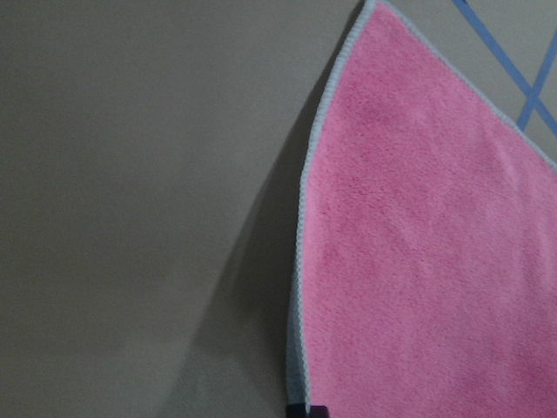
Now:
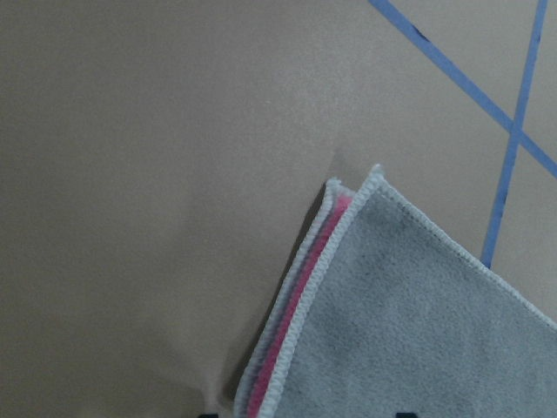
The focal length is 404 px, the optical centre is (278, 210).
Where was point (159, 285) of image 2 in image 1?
[219, 147]
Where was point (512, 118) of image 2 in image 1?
[528, 88]
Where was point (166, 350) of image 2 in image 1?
[217, 198]
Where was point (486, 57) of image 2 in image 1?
[511, 31]
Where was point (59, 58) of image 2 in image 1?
out of view
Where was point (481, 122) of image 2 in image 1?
[499, 84]
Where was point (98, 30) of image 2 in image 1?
out of view
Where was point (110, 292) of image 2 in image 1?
[183, 142]
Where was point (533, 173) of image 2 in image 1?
[541, 140]
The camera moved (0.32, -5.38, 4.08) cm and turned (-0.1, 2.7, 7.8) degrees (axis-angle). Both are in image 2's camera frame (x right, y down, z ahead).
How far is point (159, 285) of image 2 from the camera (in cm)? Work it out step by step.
Match in image 1: (219, 147)
Lens distortion: small
Corrected for the turn = (219, 147) rotated by (0.1, -2.7, -7.8) degrees = (191, 156)
Parallax in y = 156 - 285 = -129 px
Pixels from centre = 156 - 210 = -54 px
Depth = (focal length * move down - pixels from centre * move ahead) / parallax = (404 * (-5.38) - (-54) * 4.08) / (-129) = (-2173.52 - (-220.32)) / (-129) = -1953.2 / (-129) = 15.1 cm
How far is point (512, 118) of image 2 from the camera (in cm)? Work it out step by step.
Match in image 1: (528, 88)
Lens distortion: small
Corrected for the turn = (528, 88) rotated by (0.1, -2.7, -7.8) degrees = (484, 60)
Parallax in y = 60 - 118 = -58 px
Pixels from centre = 60 - 210 = -150 px
Depth = (focal length * move down - pixels from centre * move ahead) / parallax = (404 * (-5.38) - (-150) * 4.08) / (-58) = (-2173.52 - (-612)) / (-58) = -1561.52 / (-58) = 26.9 cm
